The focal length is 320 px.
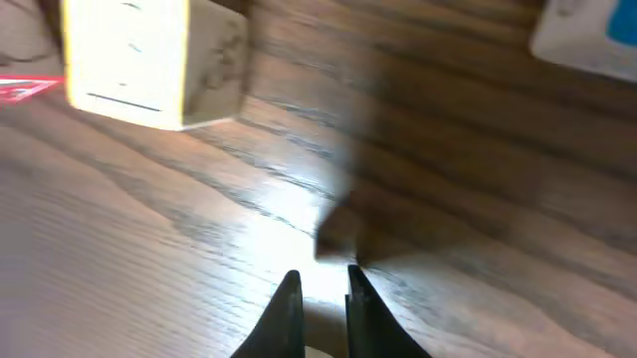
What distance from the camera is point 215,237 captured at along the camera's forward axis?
11.4 cm

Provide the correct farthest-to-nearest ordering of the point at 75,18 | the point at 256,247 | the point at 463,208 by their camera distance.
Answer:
1. the point at 256,247
2. the point at 463,208
3. the point at 75,18

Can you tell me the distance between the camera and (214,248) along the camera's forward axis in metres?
0.116

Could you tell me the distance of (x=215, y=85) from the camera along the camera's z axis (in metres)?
0.082

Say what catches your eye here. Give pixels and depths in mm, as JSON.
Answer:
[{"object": "pale cube", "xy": [149, 60], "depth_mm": 69}]

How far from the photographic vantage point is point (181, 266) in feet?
0.400

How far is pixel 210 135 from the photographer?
0.342 feet

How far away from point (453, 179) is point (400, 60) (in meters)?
0.036

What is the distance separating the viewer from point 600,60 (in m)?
0.064

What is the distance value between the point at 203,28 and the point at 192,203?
2.44 inches

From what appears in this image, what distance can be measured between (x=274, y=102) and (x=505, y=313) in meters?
0.094

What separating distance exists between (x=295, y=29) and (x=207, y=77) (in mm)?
29

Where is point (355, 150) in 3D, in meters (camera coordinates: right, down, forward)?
(0.012, -0.008, 0.094)

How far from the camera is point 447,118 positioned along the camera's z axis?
8.6cm

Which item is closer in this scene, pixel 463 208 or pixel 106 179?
pixel 463 208

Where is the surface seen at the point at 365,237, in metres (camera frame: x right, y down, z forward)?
(0.016, 0.019, 0.101)

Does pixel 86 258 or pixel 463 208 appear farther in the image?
pixel 86 258

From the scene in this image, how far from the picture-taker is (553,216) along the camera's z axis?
8.6cm
